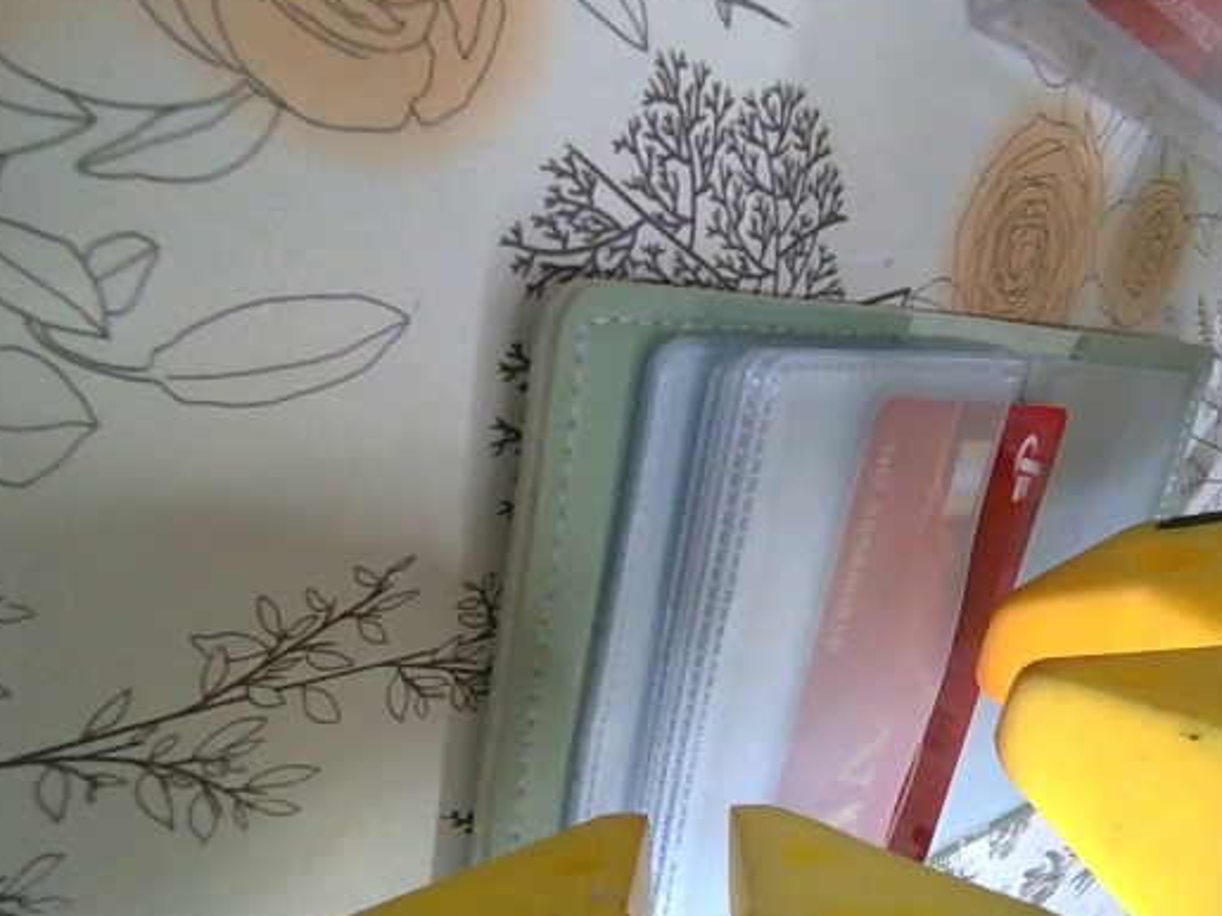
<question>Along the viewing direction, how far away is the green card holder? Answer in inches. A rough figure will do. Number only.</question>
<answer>7</answer>
